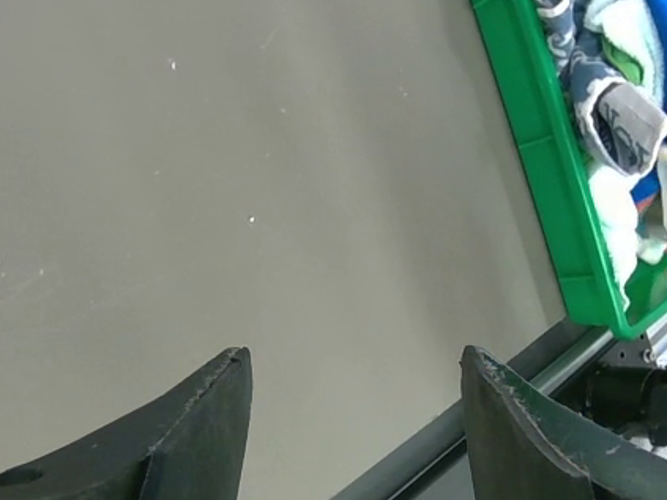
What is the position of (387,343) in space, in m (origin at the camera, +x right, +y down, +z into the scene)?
(0.040, 0.069, 0.450)

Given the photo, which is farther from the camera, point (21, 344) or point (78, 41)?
point (78, 41)

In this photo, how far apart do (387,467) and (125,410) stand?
0.647ft

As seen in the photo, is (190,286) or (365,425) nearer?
(190,286)

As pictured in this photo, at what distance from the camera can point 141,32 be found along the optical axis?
37.7 centimetres

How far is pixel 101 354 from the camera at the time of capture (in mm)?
344

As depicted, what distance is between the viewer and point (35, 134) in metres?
0.339

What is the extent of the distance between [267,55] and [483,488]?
358mm

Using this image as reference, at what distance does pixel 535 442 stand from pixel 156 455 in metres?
0.053

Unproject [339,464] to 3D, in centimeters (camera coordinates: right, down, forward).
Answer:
(0.4, 14.8, 41.8)

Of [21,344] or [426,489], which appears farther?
[426,489]

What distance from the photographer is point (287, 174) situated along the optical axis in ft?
1.380

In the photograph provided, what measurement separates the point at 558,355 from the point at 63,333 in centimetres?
42.1

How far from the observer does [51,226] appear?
13.29 inches

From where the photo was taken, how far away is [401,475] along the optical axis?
0.452 m

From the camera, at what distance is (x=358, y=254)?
445mm

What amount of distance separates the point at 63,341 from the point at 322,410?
0.171 metres

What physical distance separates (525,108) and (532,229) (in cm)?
10.6

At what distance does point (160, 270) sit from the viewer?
1.203 ft

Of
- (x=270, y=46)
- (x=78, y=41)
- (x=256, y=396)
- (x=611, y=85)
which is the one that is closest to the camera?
(x=78, y=41)

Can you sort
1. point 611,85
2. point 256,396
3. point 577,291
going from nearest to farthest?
point 256,396 → point 611,85 → point 577,291

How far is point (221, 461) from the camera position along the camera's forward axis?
0.116 m

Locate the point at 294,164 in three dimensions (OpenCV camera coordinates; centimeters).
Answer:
(-2.7, -5.7, 42.4)
